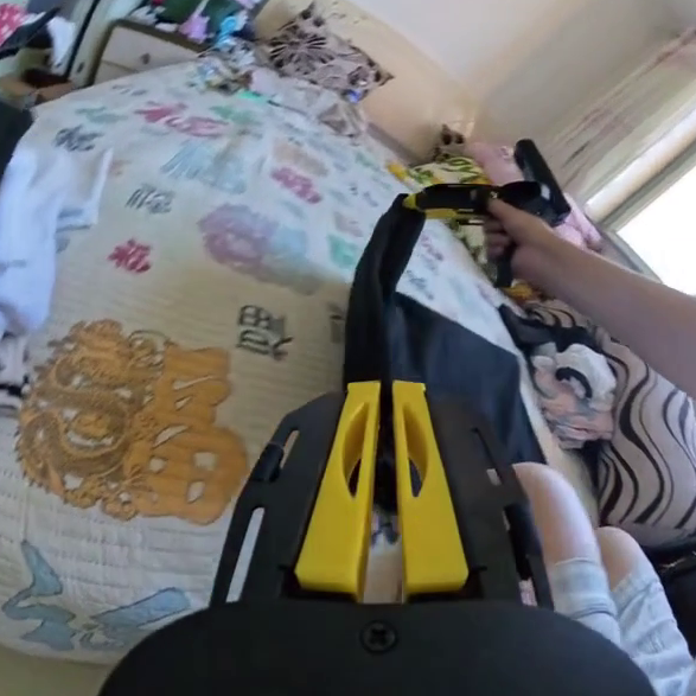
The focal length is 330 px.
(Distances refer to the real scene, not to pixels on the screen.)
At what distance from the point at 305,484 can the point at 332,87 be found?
2177mm

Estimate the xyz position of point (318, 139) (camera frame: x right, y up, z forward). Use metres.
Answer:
(-0.139, 0.844, 1.222)

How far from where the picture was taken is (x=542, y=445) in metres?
0.735

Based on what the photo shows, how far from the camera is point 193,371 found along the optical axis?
1.146ft

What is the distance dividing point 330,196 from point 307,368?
2.000 feet

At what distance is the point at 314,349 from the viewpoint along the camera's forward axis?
0.478 metres

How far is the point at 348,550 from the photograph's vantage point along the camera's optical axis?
0.209 ft

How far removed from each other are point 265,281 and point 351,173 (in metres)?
0.844

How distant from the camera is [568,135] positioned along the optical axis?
5.837 feet

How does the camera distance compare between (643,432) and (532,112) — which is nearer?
(643,432)

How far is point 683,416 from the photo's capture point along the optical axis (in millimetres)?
676

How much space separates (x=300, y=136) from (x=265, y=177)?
0.561 m

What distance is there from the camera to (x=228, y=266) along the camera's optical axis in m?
0.475

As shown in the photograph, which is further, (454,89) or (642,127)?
(454,89)

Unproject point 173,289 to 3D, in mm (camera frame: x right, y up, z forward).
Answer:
(-221, 75, 395)

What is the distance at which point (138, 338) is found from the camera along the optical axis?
33.0 cm

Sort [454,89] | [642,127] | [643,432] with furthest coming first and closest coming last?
[454,89], [642,127], [643,432]

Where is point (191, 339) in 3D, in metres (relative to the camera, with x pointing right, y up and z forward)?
(-0.182, 0.012, 0.371)

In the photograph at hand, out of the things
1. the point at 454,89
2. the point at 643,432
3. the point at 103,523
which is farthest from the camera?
the point at 454,89

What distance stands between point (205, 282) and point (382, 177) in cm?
119.2

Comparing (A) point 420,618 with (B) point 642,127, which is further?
(B) point 642,127

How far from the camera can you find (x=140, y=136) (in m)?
0.560

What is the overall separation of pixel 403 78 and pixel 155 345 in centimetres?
241.5
